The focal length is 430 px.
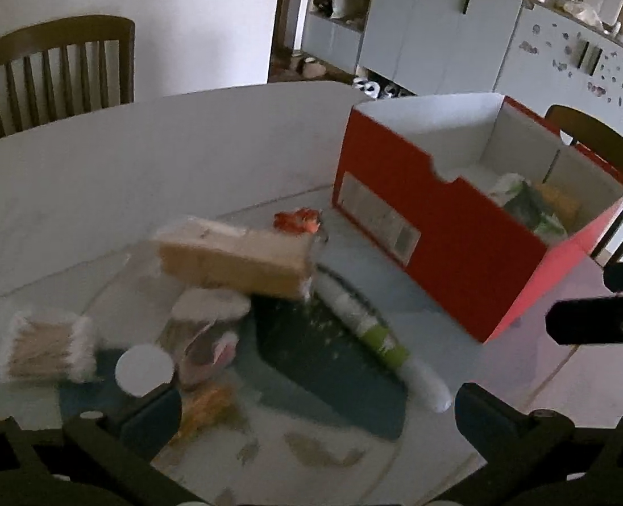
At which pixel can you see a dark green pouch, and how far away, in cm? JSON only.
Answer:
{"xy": [324, 362], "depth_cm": 29.1}

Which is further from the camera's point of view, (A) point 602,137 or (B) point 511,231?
(A) point 602,137

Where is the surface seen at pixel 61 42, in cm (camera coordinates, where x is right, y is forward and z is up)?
(-65.3, 87.8, 56.6)

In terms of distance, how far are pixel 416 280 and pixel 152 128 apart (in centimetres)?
37.2

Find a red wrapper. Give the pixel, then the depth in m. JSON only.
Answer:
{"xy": [298, 220], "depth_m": 0.383}

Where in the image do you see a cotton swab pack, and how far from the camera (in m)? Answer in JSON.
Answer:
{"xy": [45, 351], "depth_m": 0.235}

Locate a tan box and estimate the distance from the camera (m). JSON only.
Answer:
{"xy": [239, 260], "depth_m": 0.280}

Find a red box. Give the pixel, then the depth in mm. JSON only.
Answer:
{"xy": [443, 243], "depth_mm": 325}

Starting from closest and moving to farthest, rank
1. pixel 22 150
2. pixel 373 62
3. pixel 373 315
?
pixel 373 315 < pixel 22 150 < pixel 373 62

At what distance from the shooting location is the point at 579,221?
46.0 centimetres

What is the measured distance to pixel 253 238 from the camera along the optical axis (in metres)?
0.313

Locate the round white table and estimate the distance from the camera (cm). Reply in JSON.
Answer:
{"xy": [96, 157], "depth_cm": 43.6}

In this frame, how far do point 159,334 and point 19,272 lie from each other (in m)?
0.149

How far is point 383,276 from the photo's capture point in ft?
1.194

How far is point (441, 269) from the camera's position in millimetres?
334

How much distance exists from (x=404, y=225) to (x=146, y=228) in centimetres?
22.7

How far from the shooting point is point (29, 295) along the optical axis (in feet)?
0.945

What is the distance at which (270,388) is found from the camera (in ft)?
0.881

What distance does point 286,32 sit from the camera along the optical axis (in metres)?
2.970

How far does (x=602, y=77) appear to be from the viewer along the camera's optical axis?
4.724 feet

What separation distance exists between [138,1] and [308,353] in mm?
1155

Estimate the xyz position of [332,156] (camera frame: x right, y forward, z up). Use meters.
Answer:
(0.025, 0.504, 0.116)

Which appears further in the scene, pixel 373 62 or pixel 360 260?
pixel 373 62
